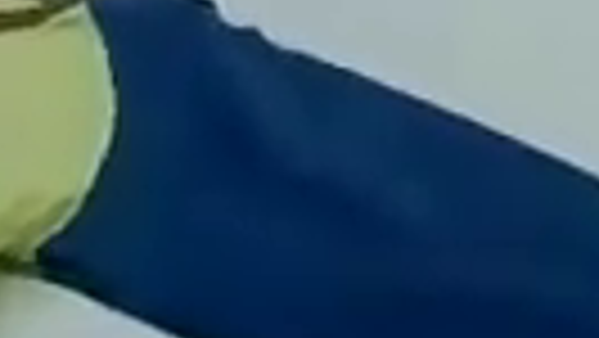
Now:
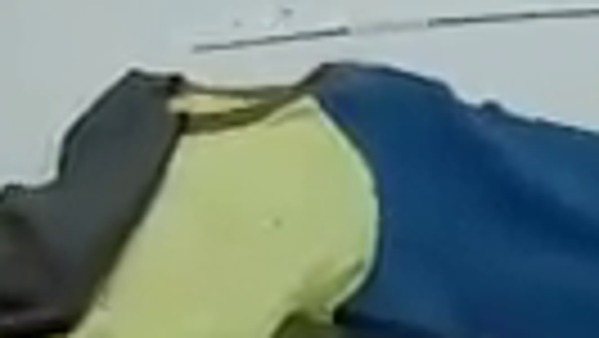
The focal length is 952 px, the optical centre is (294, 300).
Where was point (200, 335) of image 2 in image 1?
out of view
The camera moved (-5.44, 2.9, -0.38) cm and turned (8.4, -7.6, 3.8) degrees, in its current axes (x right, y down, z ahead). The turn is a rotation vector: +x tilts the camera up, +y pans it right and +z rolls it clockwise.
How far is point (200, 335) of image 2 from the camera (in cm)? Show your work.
Match in image 1: out of view, so can't triangulate
Estimated depth ≈ 29.3 cm
